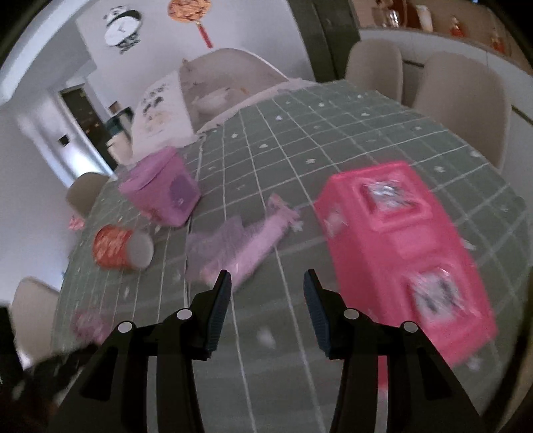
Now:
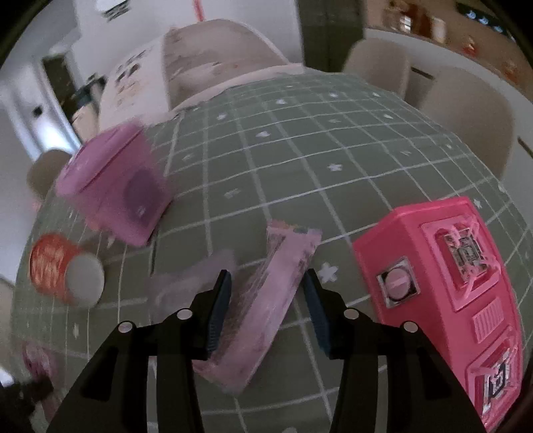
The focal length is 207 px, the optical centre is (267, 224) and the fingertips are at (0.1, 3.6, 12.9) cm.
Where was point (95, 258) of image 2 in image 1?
[147, 237]
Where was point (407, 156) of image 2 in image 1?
[372, 143]
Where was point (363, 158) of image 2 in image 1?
[332, 151]
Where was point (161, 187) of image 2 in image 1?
[193, 188]
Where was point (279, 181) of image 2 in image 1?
[271, 175]
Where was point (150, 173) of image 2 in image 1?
[186, 178]
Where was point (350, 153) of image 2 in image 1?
[323, 150]
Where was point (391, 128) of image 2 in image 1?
[365, 123]
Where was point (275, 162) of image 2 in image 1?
[269, 163]
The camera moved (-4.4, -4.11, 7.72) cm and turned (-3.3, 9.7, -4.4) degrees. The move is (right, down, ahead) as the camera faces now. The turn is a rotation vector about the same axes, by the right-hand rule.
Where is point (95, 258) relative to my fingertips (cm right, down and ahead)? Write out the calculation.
Same point in image 1: (147, 237)
Lens distortion: too large to triangulate
Depth by eye ≈ 14.1 cm
Right of the camera ≈ -16.1 cm
Down from the camera ≈ 3.2 cm
From the fingertips = (right, down, depth) - fingertips = (-16.1, 3.2, 14.1) - (0.1, 3.6, 12.9) = (-16.2, -0.4, 1.2) cm
Between the fingers? no
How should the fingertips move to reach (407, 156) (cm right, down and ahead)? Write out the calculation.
Same point in image 1: (372, 143)
Lens distortion: too large to triangulate
Depth by eye ≈ 18.2 cm
Right of the camera ≈ 15.7 cm
Down from the camera ≈ -7.6 cm
From the fingertips = (right, down, depth) - fingertips = (15.7, -7.6, 18.2) - (0.1, 3.6, 12.9) = (15.6, -11.2, 5.3) cm
Between the fingers? no
